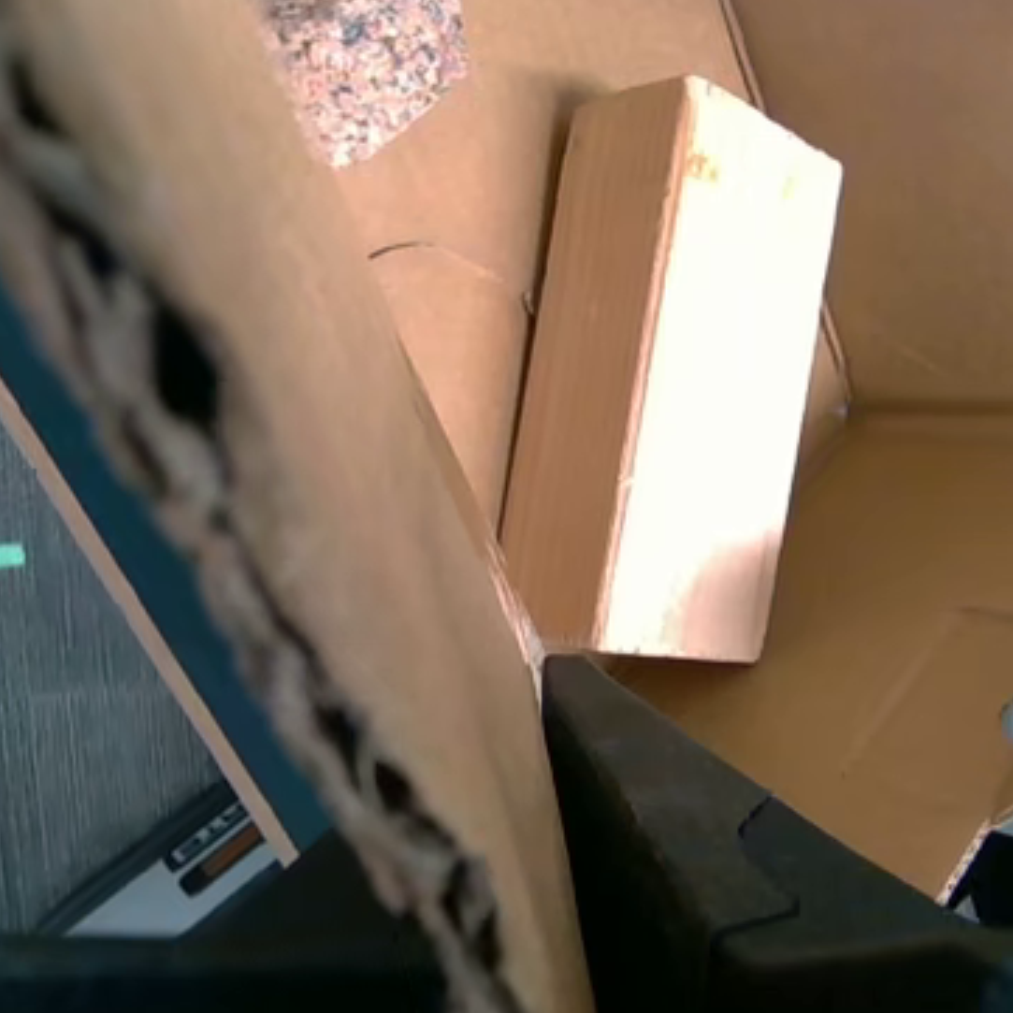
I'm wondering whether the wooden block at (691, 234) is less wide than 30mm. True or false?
False.
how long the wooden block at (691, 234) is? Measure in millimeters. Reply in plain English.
Probably 119mm.
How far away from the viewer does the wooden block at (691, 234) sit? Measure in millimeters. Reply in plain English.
Maybe 229mm.
